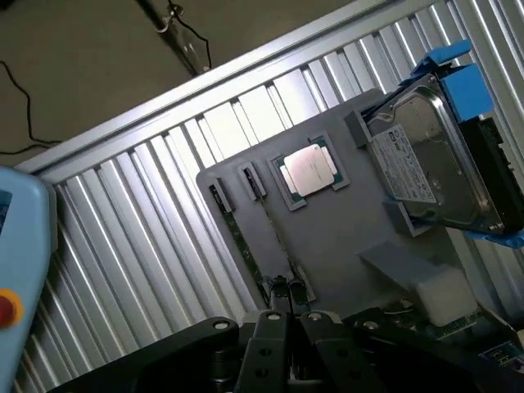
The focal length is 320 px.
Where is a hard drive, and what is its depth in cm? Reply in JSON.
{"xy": [426, 155], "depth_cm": 20.9}
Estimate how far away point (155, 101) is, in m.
0.330
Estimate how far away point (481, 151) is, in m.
0.174
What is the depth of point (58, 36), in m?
1.154
